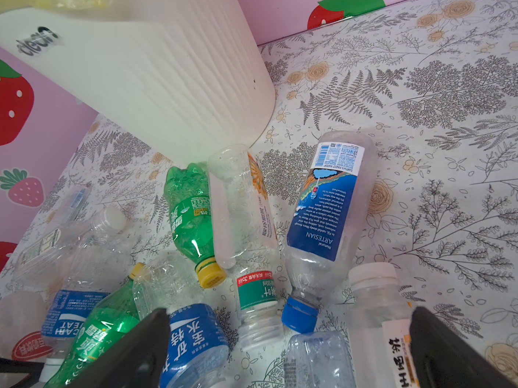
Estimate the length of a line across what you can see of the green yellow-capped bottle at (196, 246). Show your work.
Real size ~ 15.2 cm
Edge pixels: (182, 169), (205, 288)
Size in pixels = sqrt((205 - 182)**2 + (288 - 169)**2) = 121 px
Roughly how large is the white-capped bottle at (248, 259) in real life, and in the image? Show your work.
Real size ~ 20.3 cm
Edge pixels: (227, 147), (264, 344)
Size in pixels = sqrt((264 - 227)**2 + (344 - 147)**2) = 200 px
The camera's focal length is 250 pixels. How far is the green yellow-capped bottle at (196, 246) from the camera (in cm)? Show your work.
Distance = focal length * real size / size in pixels = 250 * 15.2 / 121 = 31.4 cm
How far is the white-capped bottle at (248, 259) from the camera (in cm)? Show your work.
Distance = focal length * real size / size in pixels = 250 * 20.3 / 200 = 25.4 cm
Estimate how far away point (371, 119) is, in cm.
32.8
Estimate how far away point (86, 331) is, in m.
0.27
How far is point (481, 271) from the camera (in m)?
0.21
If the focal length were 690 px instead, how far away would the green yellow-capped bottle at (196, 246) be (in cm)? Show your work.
Distance = focal length * real size / size in pixels = 690 * 15.2 / 121 = 86.7 cm
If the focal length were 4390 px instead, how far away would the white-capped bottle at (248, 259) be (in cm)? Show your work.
Distance = focal length * real size / size in pixels = 4390 * 20.3 / 200 = 445.6 cm
